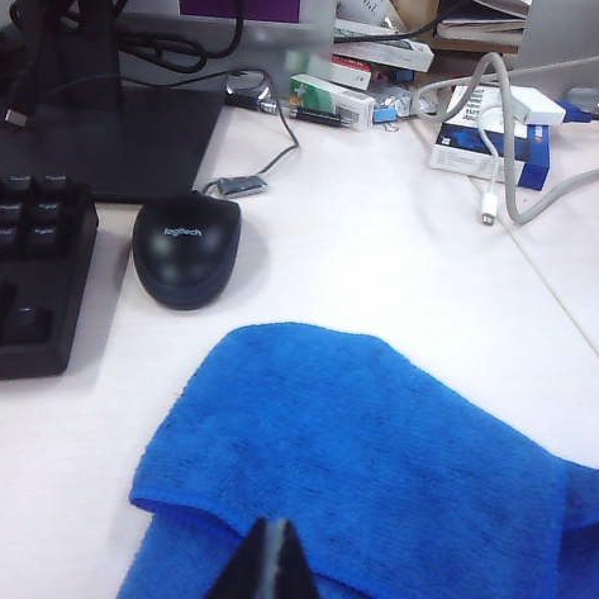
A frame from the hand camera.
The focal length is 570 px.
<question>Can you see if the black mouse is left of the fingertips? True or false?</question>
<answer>True.</answer>
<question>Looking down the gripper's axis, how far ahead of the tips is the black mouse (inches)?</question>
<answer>9.2 inches.</answer>
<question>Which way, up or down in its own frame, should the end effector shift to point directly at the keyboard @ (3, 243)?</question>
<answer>Down.</answer>
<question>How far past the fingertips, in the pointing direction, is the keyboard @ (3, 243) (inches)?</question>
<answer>8.1 inches.</answer>
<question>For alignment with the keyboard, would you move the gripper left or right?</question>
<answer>Left.</answer>
